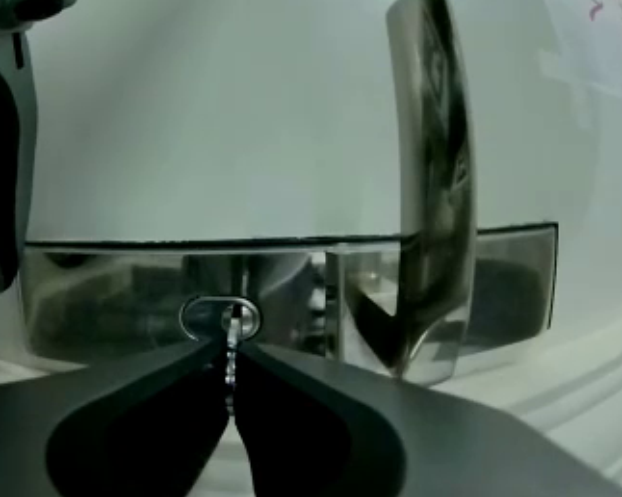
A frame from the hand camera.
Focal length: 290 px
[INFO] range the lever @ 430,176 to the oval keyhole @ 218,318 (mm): 108
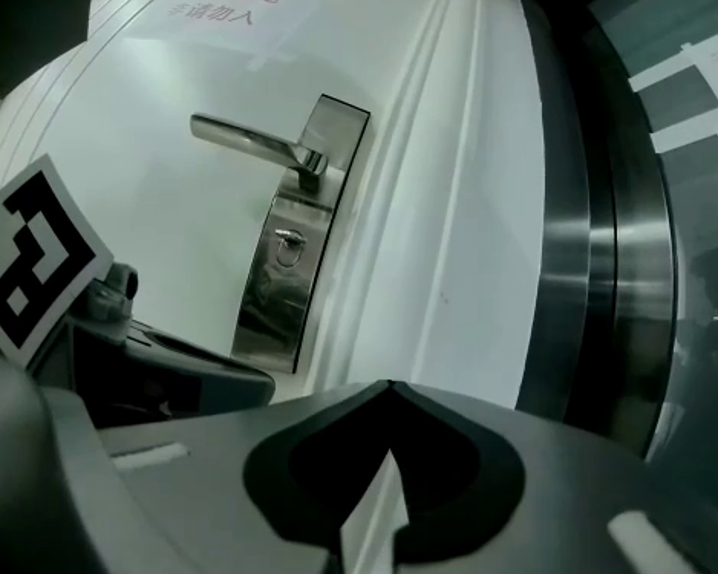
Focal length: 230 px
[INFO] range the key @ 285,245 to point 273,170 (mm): 90
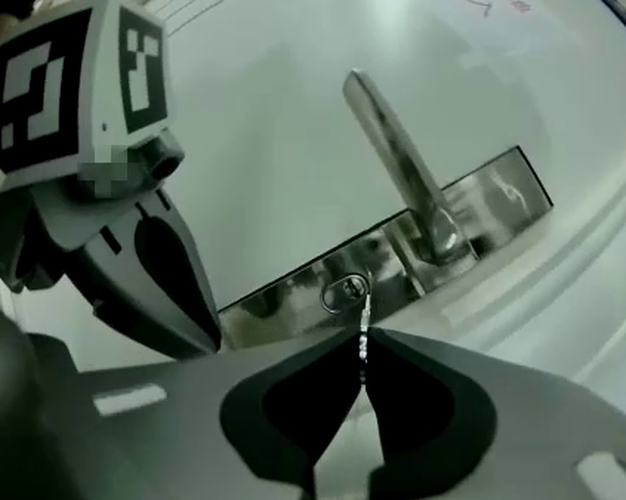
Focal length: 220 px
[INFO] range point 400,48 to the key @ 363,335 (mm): 265
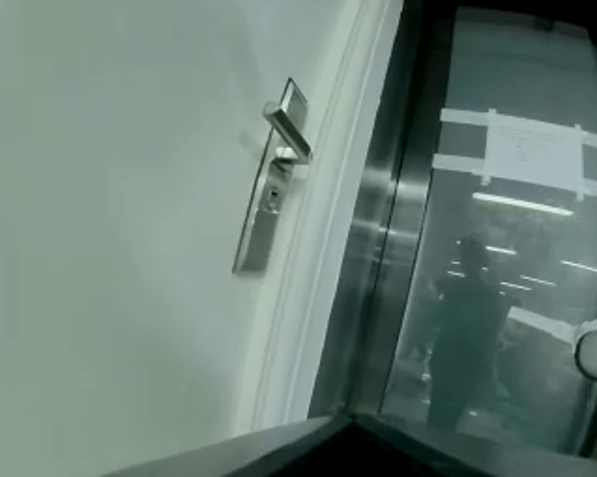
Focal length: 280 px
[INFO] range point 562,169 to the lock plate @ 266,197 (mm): 882
